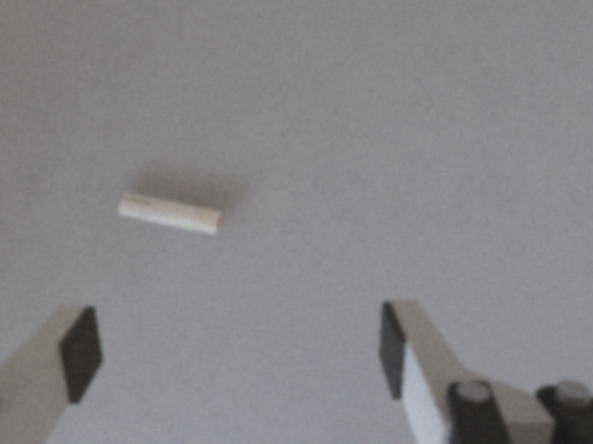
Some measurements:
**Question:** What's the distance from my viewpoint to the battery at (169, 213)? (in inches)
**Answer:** ~9.0in

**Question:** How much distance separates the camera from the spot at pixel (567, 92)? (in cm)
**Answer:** ~22.6cm

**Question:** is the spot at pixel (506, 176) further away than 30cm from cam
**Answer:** no

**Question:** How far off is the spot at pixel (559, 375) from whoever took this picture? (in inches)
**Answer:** ~10.8in

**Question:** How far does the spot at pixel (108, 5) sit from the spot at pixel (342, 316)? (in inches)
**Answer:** ~6.8in

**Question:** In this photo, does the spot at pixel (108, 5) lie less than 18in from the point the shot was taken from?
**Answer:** yes

